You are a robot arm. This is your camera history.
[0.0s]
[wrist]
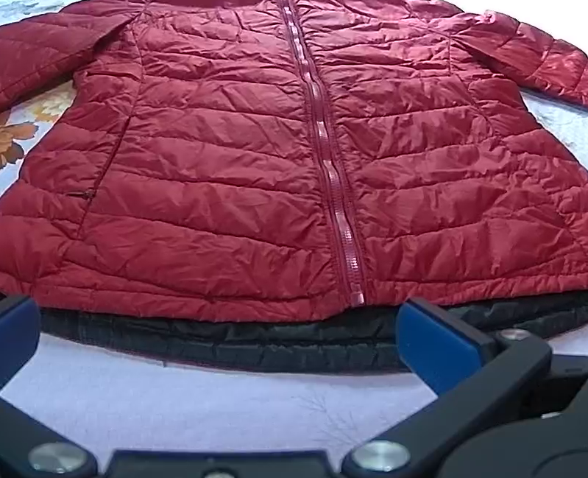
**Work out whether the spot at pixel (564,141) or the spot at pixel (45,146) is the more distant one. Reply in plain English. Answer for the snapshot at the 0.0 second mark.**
Farther: the spot at pixel (564,141)

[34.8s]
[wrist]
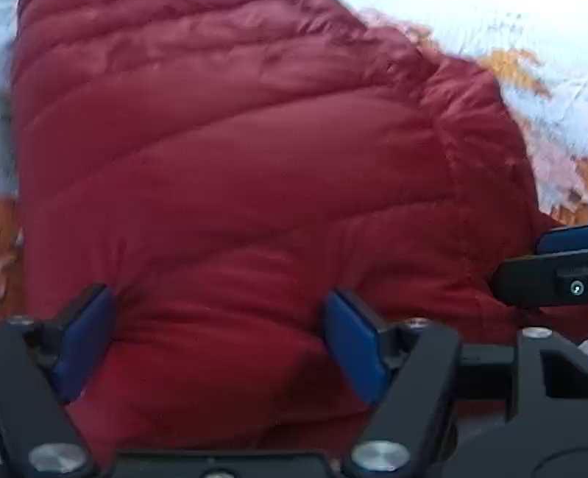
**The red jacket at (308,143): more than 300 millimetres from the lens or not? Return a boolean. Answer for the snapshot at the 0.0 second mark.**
true

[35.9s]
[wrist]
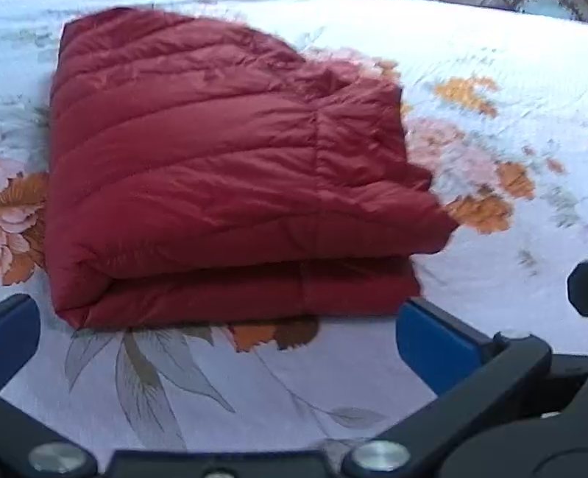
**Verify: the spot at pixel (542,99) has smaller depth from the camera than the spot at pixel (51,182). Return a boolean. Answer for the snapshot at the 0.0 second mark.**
false

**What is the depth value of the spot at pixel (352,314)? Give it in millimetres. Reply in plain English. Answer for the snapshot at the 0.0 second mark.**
That's 283 millimetres.

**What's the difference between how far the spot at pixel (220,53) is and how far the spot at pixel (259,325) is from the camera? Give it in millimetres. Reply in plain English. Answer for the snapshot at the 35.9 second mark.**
Approximately 92 millimetres.

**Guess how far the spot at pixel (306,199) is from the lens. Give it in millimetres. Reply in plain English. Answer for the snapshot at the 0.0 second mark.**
Maybe 332 millimetres.

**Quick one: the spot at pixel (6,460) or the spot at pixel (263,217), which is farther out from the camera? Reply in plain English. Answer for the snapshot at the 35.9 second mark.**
Looks like the spot at pixel (263,217).

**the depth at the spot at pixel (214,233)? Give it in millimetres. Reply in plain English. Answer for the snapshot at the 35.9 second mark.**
That's 265 millimetres.

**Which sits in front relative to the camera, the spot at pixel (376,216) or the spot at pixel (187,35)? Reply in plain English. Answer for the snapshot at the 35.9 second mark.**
The nearer one is the spot at pixel (376,216).

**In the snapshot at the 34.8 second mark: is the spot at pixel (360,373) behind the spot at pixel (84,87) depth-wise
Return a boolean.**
false

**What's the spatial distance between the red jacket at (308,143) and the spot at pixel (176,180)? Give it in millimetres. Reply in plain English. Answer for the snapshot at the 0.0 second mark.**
That's roughly 99 millimetres.

